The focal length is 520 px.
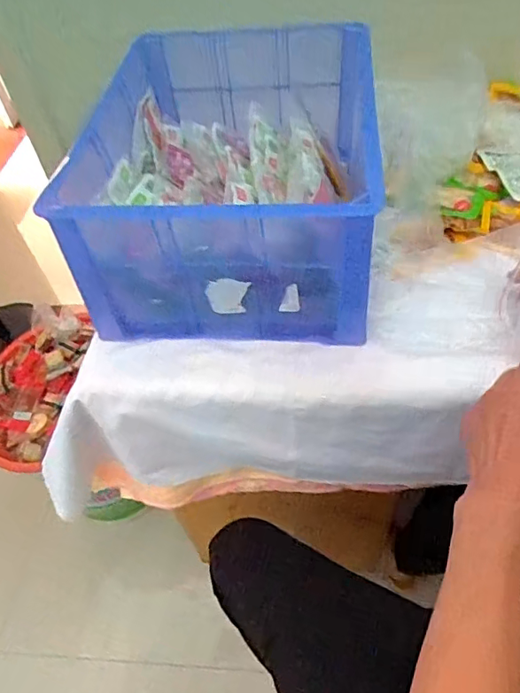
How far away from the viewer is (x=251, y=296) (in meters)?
0.545

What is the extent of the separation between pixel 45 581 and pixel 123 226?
1165 millimetres

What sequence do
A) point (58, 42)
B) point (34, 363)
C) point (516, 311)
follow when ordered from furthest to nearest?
point (34, 363) > point (58, 42) > point (516, 311)

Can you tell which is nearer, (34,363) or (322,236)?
(322,236)

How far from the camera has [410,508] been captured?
925mm

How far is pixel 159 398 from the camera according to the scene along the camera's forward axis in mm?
560

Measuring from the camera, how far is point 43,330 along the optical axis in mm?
1136

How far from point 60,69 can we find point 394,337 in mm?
778

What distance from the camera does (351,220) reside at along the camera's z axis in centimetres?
44.0

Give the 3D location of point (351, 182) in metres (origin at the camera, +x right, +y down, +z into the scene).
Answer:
(0.115, -0.206, 0.651)

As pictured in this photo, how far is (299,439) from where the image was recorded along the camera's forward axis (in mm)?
599

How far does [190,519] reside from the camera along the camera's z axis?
968mm

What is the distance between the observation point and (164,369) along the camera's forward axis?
1.892ft

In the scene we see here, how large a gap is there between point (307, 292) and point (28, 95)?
2.473ft

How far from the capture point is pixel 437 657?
0.938 ft

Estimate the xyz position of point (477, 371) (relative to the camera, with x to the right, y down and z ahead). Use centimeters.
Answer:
(22.5, 2.6, 53.2)

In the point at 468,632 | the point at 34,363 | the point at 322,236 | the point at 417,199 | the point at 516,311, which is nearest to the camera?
the point at 468,632

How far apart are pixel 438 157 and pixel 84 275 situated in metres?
0.497

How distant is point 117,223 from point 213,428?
0.811ft

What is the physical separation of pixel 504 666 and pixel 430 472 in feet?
1.210

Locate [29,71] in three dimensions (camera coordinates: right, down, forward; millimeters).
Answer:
(-404, -483, 919)

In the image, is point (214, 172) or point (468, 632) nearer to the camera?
point (468, 632)

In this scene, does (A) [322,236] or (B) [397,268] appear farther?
(B) [397,268]
